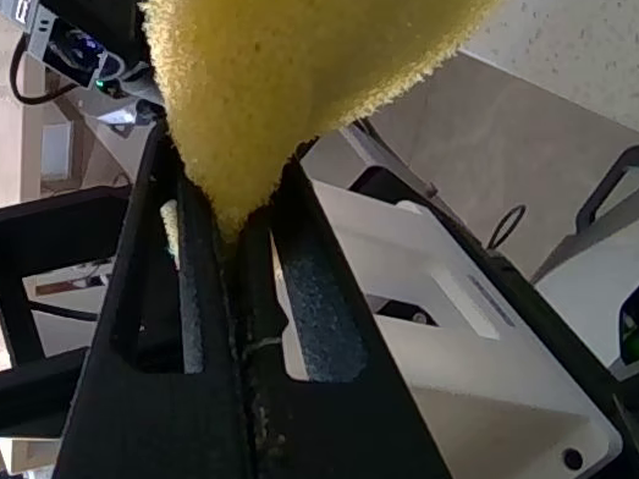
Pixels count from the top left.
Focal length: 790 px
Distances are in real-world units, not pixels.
The distance from point [607, 215] to point [499, 468] is 79.6 cm.
Point [499, 468] lies at roughly 46.8 cm from the camera.
Looking at point [583, 72] and point [227, 42], what sits nearer the lens is point [227, 42].
Subtracting the depth of point [193, 56] from that of point [602, 314] gives 112.2 cm.
The distance from point [583, 72] to point [510, 442] is 19.4 cm.
Comparing how far point [607, 215] and point [510, 442] are from the camera, the nearer is point [510, 442].
